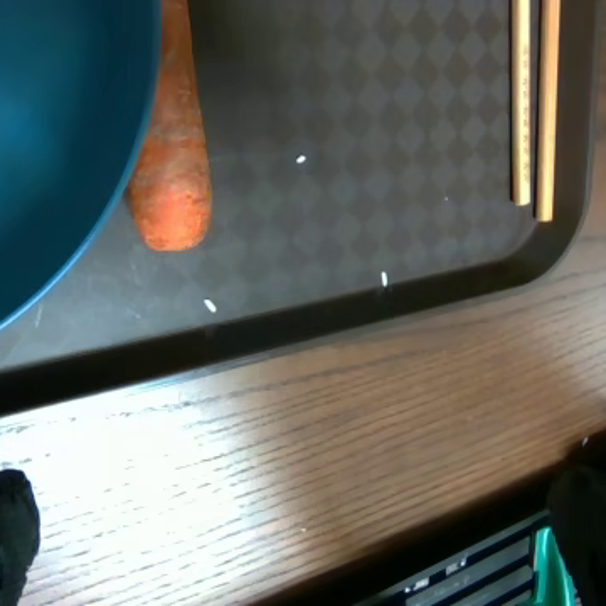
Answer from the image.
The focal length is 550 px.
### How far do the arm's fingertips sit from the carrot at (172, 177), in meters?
0.116 m

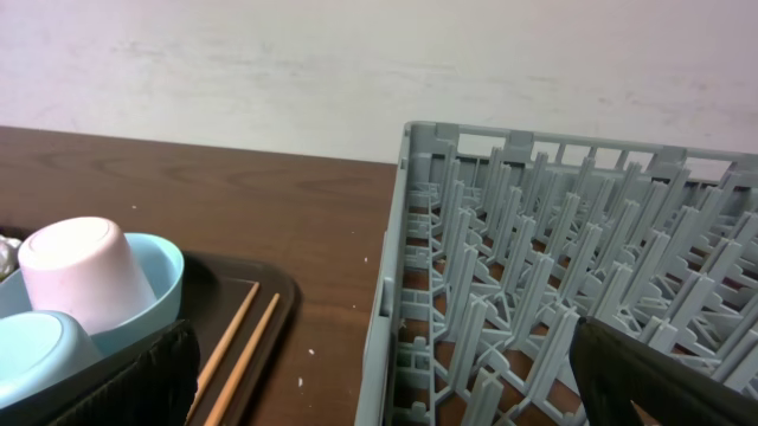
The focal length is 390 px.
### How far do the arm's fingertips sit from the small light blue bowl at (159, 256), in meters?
0.277 m

